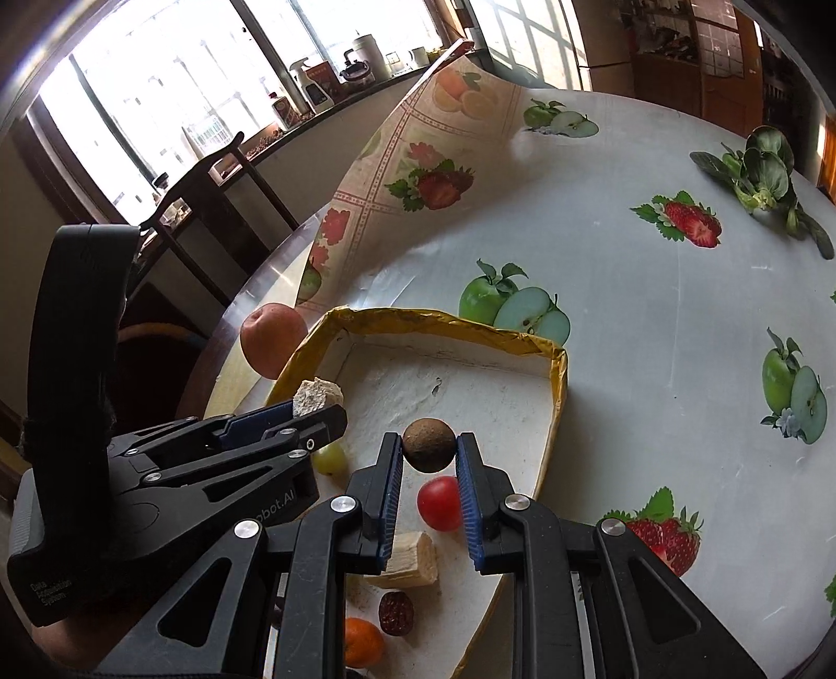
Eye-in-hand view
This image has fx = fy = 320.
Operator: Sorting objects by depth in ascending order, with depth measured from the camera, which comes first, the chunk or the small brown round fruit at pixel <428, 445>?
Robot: the small brown round fruit
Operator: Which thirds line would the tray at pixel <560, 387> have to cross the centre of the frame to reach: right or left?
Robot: left
